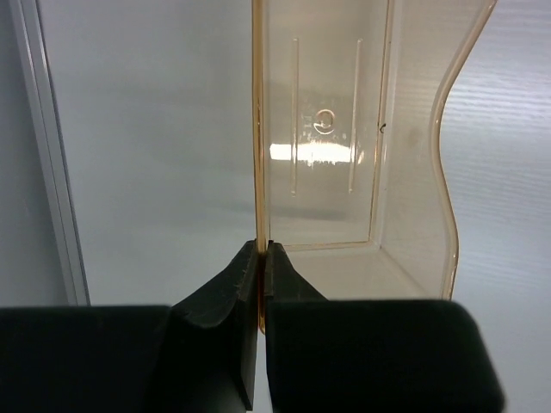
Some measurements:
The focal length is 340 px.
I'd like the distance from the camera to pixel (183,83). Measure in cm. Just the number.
21.5
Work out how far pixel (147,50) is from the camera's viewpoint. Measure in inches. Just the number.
8.3
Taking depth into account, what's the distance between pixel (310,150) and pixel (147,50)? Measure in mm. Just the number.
127
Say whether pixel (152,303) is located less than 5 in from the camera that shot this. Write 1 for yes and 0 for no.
0
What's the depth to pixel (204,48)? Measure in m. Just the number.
0.205
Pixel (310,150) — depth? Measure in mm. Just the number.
170
